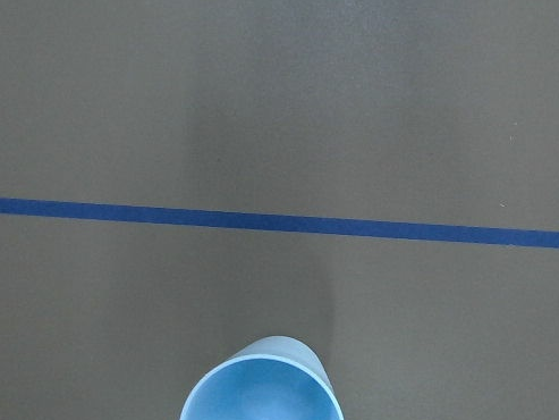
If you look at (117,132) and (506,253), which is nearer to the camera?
(506,253)

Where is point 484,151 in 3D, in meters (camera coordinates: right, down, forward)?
(0.127, -0.036, 0.317)

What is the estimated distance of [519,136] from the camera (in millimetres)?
315

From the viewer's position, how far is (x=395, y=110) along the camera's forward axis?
322mm

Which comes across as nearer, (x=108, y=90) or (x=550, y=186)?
(x=550, y=186)

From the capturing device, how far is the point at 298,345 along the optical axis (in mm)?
307

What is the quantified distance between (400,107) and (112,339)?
23.2 centimetres

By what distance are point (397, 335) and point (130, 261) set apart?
0.173 m

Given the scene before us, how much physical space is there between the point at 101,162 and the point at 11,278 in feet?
0.305

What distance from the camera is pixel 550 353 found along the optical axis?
12.32 inches

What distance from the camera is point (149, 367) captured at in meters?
0.335

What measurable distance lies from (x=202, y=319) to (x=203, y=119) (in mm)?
125

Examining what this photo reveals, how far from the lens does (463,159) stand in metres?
0.318

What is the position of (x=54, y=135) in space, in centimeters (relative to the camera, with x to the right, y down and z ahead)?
(-14.3, -4.8, 34.1)

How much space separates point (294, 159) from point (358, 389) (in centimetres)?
14.8

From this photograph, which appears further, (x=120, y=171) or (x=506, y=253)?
(x=120, y=171)

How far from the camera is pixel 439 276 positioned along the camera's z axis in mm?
319

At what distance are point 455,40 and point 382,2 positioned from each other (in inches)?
2.02

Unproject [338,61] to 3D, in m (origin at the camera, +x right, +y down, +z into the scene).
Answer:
(0.037, -0.093, 0.325)

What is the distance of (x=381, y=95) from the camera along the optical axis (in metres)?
0.323

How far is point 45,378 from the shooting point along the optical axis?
34.0cm
